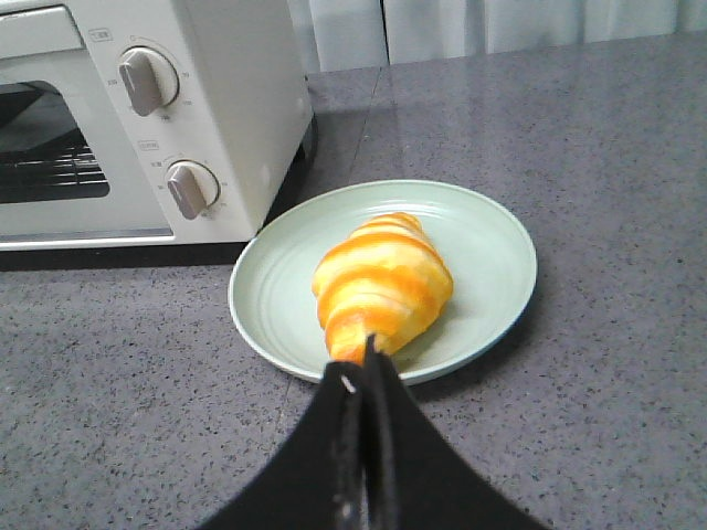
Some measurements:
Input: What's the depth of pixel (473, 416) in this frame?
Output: 28.1 centimeters from the camera.
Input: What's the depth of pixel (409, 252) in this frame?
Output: 30.0 centimeters from the camera.
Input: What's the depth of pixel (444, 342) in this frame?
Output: 31.6 centimeters from the camera.
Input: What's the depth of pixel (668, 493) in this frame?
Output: 23.7 centimeters from the camera.
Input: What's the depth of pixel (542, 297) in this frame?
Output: 33.9 centimeters from the camera.
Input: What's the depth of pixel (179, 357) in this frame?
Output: 35.0 centimeters from the camera.
